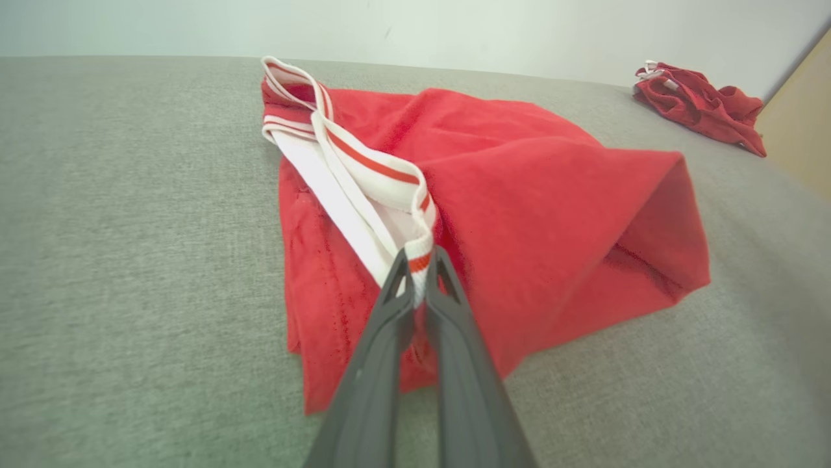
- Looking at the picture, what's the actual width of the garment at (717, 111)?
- 5.7 centimetres.
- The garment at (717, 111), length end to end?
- 14.4 centimetres.
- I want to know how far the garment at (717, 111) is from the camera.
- 34.9 centimetres.
